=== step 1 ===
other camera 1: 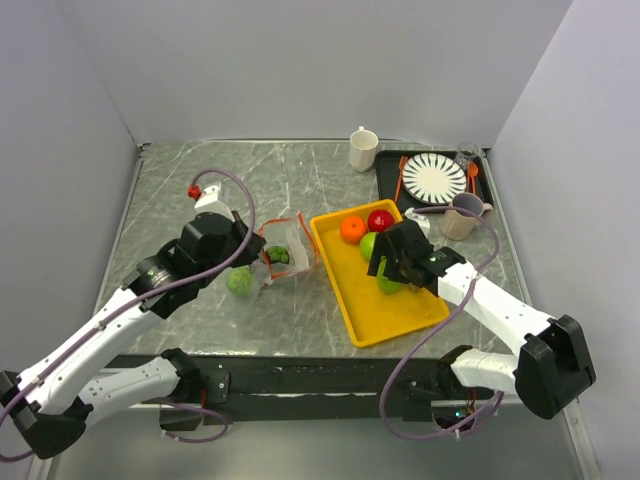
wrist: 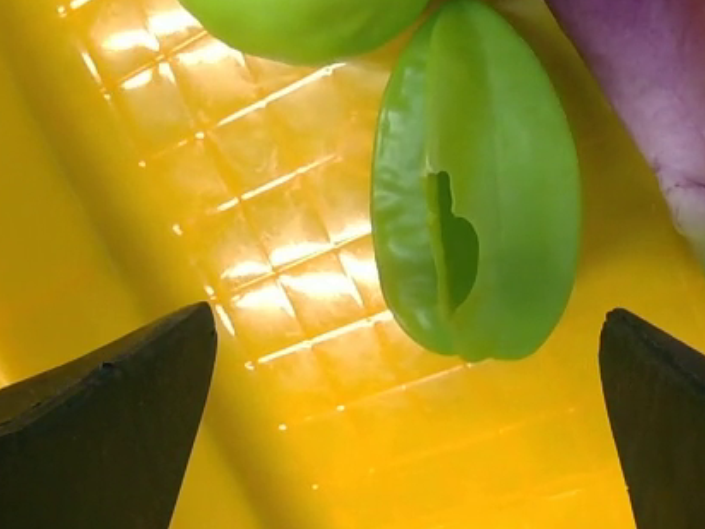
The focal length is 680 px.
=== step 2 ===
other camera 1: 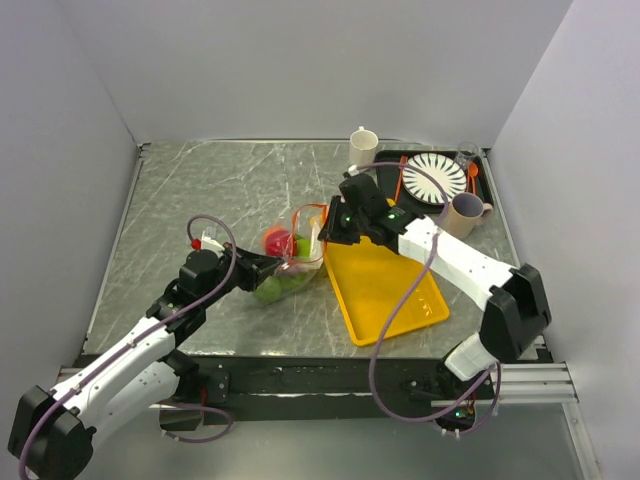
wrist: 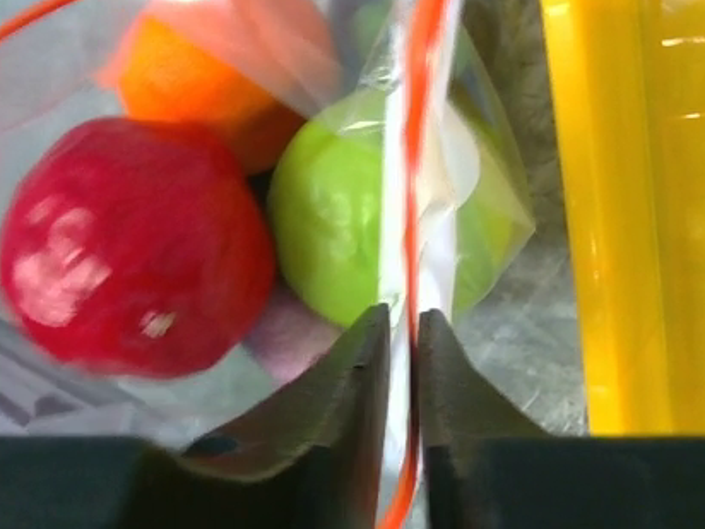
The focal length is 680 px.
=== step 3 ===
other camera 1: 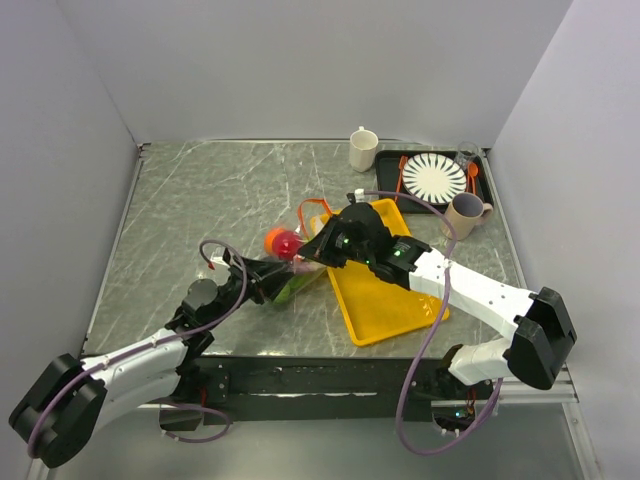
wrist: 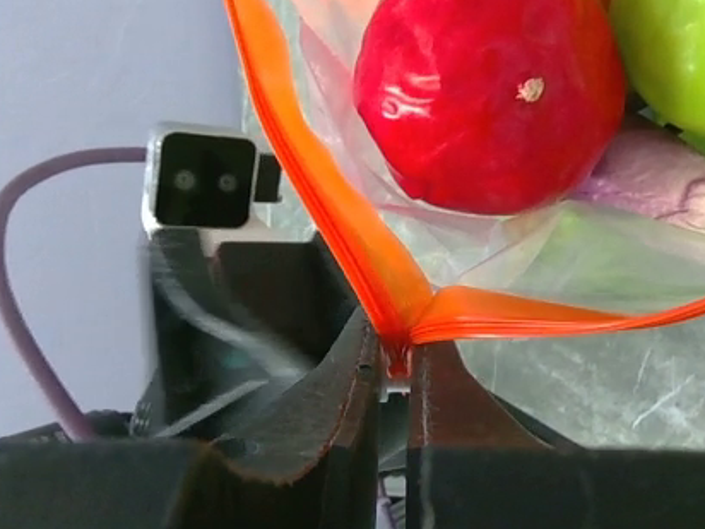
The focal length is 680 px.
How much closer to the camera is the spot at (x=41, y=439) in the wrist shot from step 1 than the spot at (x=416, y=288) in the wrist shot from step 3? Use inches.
2.3 inches
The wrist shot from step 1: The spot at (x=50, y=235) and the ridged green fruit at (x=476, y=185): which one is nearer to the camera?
the ridged green fruit at (x=476, y=185)
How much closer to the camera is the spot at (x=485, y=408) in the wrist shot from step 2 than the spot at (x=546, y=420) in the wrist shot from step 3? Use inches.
12.3 inches
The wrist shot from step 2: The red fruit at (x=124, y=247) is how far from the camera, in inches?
approx. 7.1 inches
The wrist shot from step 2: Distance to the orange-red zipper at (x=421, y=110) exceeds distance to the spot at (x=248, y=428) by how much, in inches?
approx. 2.8 inches
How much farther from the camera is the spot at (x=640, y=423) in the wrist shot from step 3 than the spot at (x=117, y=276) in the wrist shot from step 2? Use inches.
6.3 inches
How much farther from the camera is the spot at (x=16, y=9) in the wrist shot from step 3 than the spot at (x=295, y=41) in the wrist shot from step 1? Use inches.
16.4 inches
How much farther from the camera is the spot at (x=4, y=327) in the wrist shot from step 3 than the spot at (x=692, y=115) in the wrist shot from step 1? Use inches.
19.0 inches
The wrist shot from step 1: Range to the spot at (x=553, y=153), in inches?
approx. 6.3 inches
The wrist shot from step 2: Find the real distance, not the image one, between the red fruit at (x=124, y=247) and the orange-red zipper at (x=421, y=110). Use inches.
approx. 3.3 inches
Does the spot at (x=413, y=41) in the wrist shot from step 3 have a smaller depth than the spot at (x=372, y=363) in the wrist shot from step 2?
no
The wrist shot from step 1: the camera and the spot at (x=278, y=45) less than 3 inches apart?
no
